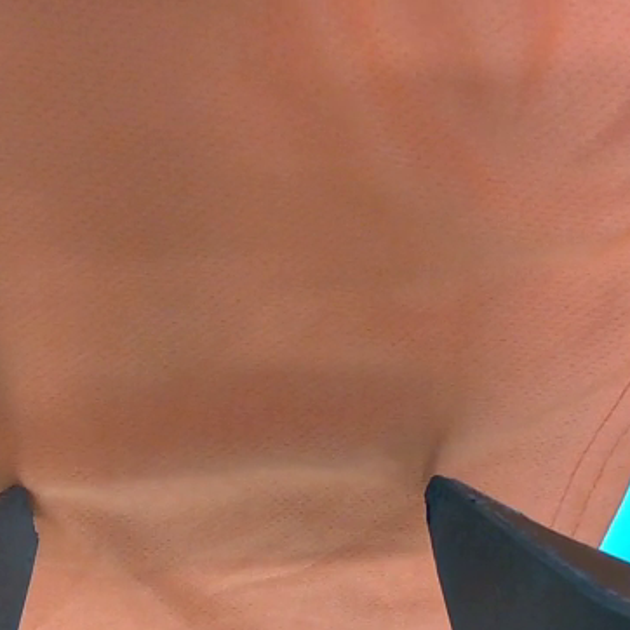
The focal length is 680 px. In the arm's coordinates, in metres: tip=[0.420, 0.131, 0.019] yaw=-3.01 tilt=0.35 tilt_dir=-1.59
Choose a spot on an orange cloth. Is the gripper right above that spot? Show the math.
Orange cloth: at (218, 265)
Spot straight below the gripper: (234, 485)
Offset right in the image ≈ -0.003 m
Offset up in the image ≈ 0.049 m
Image right, in the arm's axes = (cos(yaw), sin(yaw)) = (cos(-3.01), sin(-3.01)) = (-0.991, -0.131)
Image up, in the arm's axes = (-sin(yaw), cos(yaw)) = (0.131, -0.991)
Move = offset right × image right + offset up × image up = -0.003 × (-0.991, -0.131) + 0.049 × (0.131, -0.991) = (0.009, -0.048) m
Target = tip + move = (0.420, 0.131) + (0.009, -0.048) = (0.429, 0.083) m
Distance to move = √(0.009² + (-0.048)²) = 0.049 m
Lined up (within 0.02 m)? 0.049 ≥ 0.02, so no
